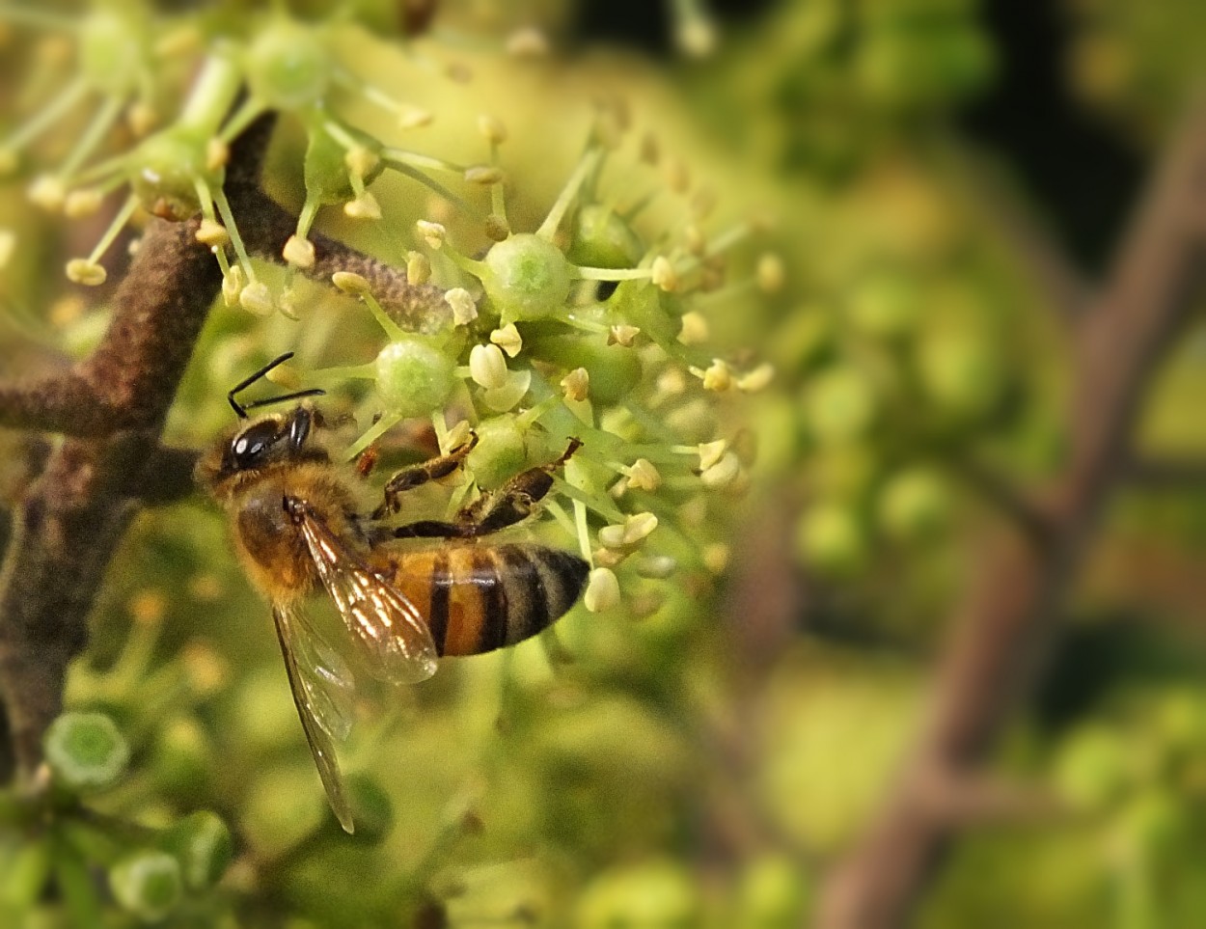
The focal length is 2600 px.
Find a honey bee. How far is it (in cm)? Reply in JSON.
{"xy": [374, 566], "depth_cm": 9.3}
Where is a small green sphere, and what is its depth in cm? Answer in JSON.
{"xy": [526, 278], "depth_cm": 8.3}
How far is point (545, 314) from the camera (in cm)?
8.4
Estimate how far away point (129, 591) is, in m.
0.090
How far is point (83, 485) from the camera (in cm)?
8.5
